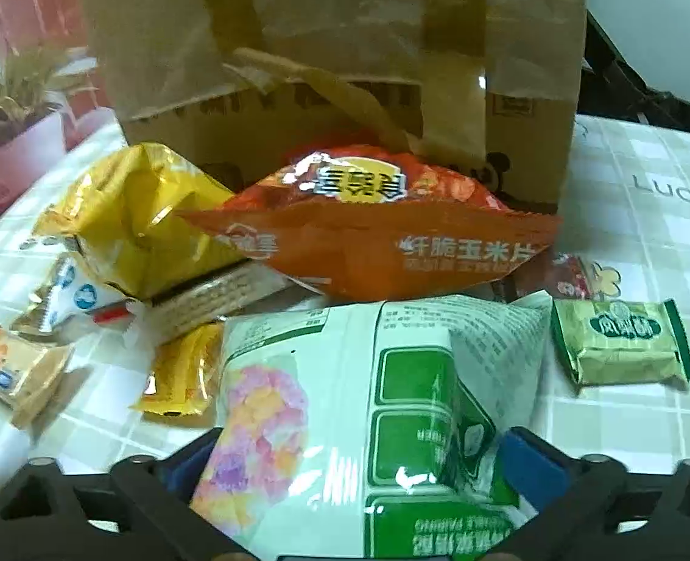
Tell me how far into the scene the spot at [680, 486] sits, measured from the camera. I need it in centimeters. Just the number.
6

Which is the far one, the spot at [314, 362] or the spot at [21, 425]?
spot at [21, 425]

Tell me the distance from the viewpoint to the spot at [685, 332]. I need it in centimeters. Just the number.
19

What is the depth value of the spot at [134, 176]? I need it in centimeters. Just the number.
19

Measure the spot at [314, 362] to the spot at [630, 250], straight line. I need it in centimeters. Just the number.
22

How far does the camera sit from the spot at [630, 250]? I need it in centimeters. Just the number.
24

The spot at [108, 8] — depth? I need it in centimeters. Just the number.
21

